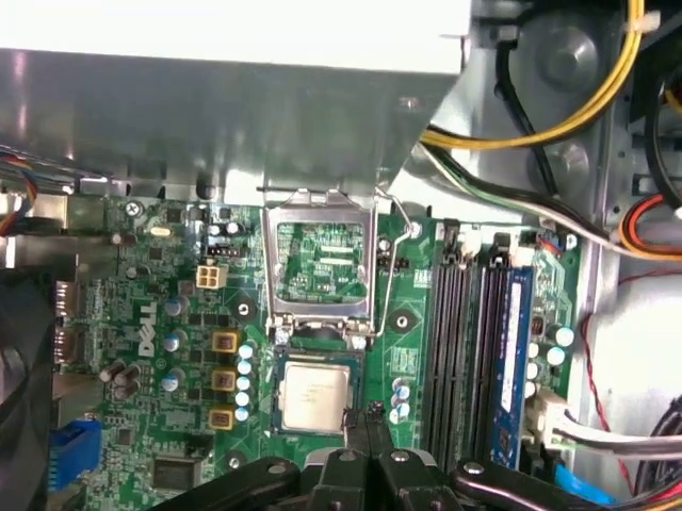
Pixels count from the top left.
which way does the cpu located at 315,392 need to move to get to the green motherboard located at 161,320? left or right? Left
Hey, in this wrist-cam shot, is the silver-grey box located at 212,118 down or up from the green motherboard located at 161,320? Up
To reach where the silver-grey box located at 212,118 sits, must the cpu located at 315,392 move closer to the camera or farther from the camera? Closer
